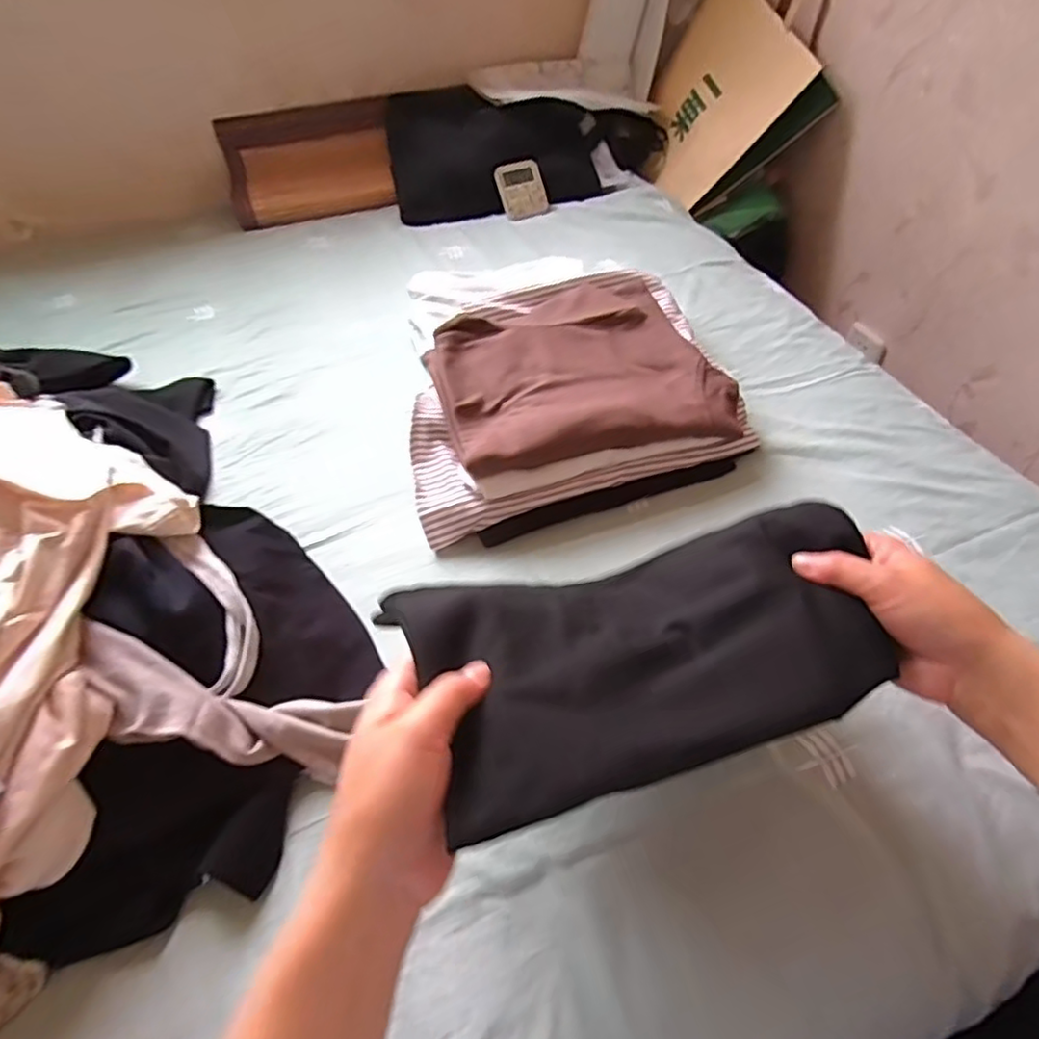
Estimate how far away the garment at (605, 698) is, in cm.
35.3
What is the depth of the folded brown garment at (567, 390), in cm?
67.5
